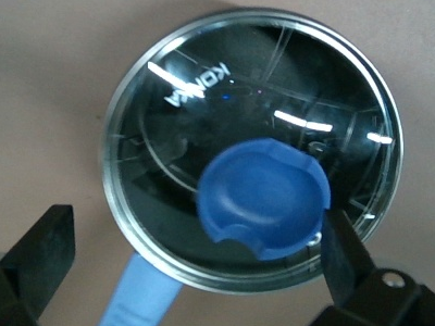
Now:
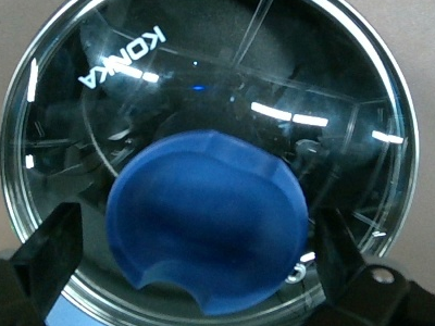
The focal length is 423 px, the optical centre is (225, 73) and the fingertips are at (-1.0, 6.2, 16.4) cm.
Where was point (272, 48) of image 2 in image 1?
[290, 69]
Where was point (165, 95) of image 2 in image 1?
[227, 110]
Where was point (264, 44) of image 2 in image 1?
[284, 65]
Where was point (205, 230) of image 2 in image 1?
[264, 205]
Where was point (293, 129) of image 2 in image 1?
[306, 133]
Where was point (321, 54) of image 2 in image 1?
[327, 75]
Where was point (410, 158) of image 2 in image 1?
[396, 155]
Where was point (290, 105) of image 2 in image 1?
[305, 115]
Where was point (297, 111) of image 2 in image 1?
[309, 119]
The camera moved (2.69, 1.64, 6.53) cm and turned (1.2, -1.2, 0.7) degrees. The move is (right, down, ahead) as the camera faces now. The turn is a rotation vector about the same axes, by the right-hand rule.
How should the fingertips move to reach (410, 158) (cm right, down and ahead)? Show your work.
In image 1: (396, 155)
Lens distortion: small
With the camera's turn undone = (396, 155) rotated by (-1.2, 1.2, -0.7) degrees = (408, 163)
Parallax in y = 163 - 158 = 5 px, too small to triangulate
Estimated depth ~ 17.1 cm
Right of the camera = (x - centre x) * depth / focal length = (410 - 225) * 17.1 / 423 = 7.5 cm
Down from the camera = (y - centre y) * depth / focal length = (158 - 73) * 17.1 / 423 = 3.4 cm
From the fingertips = (right, down, depth) - fingertips = (7.5, 3.4, 17.1) - (-1.0, 6.2, 16.4) = (8.5, -2.8, 0.7) cm
Between the fingers? no
